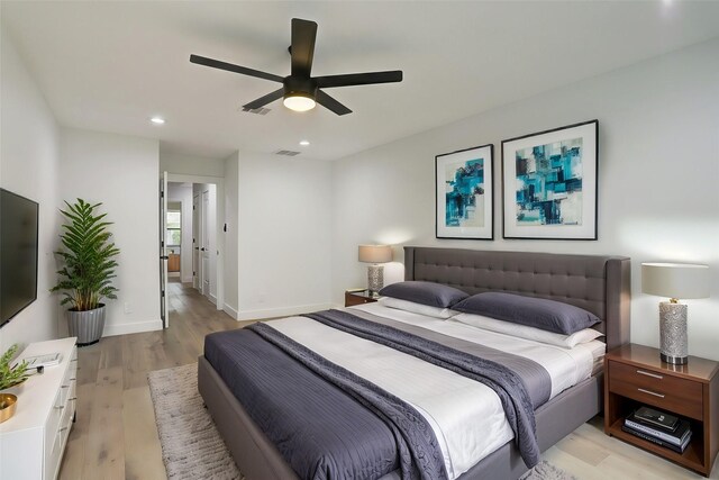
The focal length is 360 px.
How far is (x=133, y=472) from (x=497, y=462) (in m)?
2.03

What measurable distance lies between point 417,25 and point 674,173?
6.76 ft

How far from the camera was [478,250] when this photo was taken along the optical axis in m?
3.71

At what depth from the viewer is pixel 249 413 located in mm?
1895

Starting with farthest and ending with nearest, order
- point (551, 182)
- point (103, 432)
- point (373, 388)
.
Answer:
point (551, 182) → point (103, 432) → point (373, 388)

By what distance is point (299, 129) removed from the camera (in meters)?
4.32

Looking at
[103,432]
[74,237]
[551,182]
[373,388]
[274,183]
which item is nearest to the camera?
[373,388]

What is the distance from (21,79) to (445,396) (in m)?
3.55

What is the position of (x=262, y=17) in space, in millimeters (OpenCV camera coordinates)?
(-573, -1311, 2096)

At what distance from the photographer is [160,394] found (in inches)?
118

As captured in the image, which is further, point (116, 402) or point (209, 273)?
point (209, 273)

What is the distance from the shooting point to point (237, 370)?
2.19 metres

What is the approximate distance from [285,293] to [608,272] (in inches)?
174

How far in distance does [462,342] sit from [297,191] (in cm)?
406

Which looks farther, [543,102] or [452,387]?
[543,102]

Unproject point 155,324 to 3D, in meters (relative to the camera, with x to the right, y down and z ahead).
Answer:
(-2.81, 1.16, 4.90)

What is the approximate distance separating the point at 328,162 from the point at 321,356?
14.6 ft

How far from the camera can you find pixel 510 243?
137 inches

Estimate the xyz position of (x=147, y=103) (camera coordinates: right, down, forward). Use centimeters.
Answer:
(-205, -132, 344)

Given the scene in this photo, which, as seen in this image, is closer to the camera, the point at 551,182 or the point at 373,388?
the point at 373,388

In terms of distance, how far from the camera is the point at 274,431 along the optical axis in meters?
1.62

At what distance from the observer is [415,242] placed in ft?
14.9

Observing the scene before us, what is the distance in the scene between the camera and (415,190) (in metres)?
4.52
